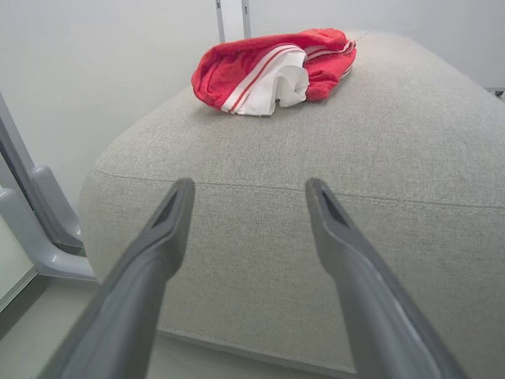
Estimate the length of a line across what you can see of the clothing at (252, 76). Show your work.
Physical size ≈ 21.6 cm
Endpoints: (192, 86), (352, 62)
Apparent size = √((352 - 192)² + (86 - 62)²) = 162 px
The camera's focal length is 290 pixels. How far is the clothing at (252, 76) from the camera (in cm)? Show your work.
Distance from the camera = focal length × physical size / apparent size = 290 × 21.6 / 162 = 38.7 cm
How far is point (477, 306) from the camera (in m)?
0.228
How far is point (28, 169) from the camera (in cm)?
53.2
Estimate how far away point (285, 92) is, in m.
0.336
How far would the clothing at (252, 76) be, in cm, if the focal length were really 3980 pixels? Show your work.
Distance from the camera = focal length × physical size / apparent size = 3980 × 21.6 / 162 = 530.7 cm
